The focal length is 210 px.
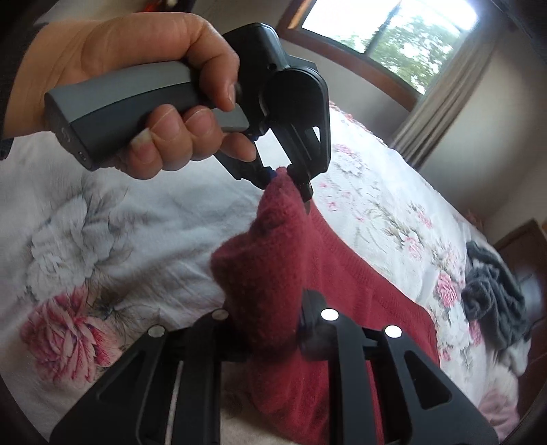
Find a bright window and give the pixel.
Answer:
(386, 38)

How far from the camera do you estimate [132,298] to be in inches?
5.84

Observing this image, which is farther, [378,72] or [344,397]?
[378,72]

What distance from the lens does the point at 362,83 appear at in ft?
3.925

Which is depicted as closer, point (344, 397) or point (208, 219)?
point (344, 397)

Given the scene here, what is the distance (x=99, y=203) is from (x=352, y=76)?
66.56 inches

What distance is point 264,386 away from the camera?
8.7 cm

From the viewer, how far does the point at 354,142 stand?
714 millimetres

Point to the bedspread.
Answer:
[85, 223]

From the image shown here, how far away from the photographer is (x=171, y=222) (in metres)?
0.219

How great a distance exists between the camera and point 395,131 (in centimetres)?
114.8

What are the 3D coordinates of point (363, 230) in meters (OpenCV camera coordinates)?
(0.183, 0.006, 0.396)

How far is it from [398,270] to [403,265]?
0.030 meters

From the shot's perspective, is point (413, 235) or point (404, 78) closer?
point (413, 235)

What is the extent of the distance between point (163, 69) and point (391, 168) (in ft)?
2.834

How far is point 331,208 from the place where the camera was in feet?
1.305

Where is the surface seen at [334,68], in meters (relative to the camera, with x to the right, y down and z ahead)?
(0.480, -1.195, 1.227)

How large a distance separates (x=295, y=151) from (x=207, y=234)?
13.5 centimetres

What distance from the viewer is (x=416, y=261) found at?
41.0 cm
